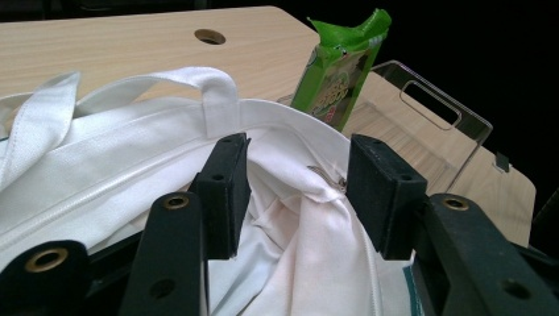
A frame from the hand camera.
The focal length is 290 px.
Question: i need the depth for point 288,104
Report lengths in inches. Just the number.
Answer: 15.2

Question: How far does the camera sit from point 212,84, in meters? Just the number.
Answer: 0.174

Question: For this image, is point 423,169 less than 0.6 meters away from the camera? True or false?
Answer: True.

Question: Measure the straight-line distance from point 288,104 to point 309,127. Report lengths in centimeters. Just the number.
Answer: 19.4

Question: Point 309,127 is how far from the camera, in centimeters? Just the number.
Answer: 20.0

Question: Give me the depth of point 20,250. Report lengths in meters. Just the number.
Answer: 0.138

